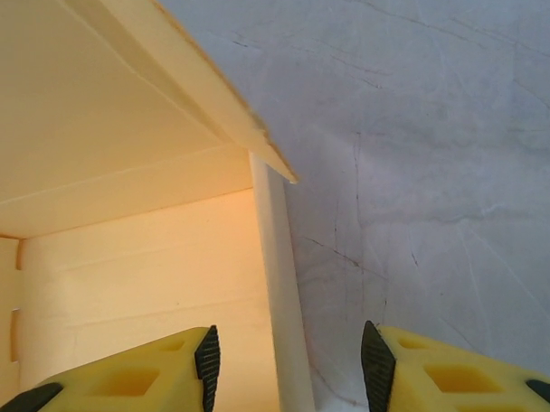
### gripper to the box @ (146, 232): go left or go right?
Left.

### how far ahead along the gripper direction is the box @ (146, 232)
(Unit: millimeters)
84 mm.

